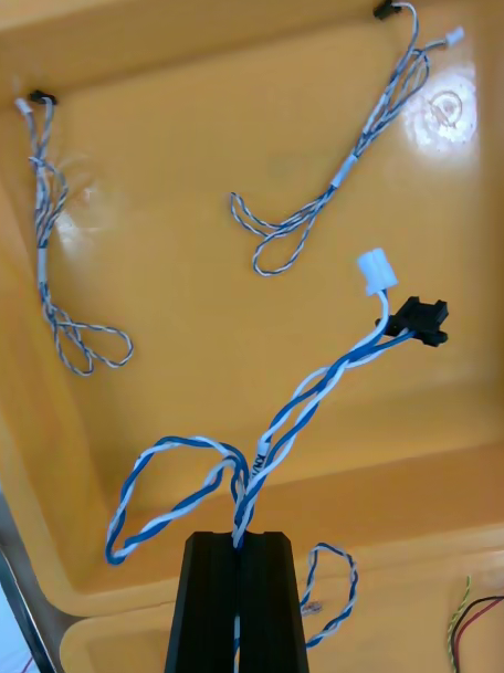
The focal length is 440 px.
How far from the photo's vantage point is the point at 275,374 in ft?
0.918

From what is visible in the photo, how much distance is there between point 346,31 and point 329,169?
0.071 metres

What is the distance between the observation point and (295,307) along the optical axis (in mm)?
269

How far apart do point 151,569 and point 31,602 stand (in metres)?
0.138

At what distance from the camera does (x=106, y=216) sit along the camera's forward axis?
252 millimetres

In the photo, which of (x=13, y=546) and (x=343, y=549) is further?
(x=13, y=546)

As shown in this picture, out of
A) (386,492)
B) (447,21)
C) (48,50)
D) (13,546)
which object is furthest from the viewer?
(13,546)

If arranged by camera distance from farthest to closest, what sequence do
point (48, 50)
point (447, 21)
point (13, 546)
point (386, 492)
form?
point (13, 546) → point (386, 492) → point (447, 21) → point (48, 50)

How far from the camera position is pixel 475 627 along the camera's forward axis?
1.094 feet

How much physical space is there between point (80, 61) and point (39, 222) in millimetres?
88

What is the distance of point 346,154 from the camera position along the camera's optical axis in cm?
24.7

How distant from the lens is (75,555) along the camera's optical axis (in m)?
0.250

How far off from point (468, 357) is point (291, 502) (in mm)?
146

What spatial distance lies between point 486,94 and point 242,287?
0.567 ft

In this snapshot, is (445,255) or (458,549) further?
(445,255)

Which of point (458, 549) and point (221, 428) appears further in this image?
point (221, 428)

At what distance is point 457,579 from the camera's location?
1.058ft

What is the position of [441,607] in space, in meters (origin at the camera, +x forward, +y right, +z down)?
(0.328, 0.142, 0.203)

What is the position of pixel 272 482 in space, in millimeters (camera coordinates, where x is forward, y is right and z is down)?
(301, 14, 100)

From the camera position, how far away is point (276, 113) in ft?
0.790

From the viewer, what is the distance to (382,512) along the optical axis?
26.1 centimetres

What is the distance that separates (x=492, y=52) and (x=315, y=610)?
14.85 inches

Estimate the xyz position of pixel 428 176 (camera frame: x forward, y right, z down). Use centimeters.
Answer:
(25.2, 10.1, -9.2)
